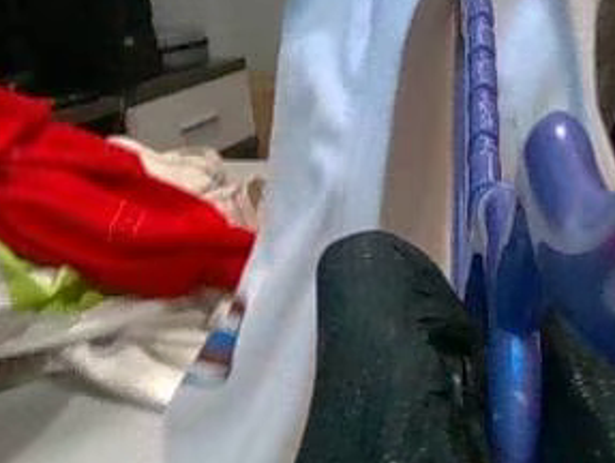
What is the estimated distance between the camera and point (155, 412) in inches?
18.04

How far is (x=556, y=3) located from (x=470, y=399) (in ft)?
0.531

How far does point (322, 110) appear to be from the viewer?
0.231 metres

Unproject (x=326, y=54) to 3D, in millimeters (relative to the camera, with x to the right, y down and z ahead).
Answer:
(5, -47, 232)

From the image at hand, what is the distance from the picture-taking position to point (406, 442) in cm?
6.1

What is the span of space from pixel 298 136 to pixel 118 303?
334 millimetres

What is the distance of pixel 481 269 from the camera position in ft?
0.288

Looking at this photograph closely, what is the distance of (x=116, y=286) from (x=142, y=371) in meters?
0.087

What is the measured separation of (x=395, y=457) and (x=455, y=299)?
0.022 meters

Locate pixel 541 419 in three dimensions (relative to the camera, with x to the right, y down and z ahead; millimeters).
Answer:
(19, 16, 70)

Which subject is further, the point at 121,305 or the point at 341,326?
the point at 121,305

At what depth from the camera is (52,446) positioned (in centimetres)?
44.2

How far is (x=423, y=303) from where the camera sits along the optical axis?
7.6 centimetres

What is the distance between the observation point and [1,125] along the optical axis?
59.2cm

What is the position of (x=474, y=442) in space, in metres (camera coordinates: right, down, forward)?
(0.012, 0.016, 0.063)

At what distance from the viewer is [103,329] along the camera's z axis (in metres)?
0.523

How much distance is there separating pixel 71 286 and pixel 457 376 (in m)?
0.487

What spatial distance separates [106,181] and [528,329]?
0.535m

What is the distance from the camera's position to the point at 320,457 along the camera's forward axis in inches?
2.53
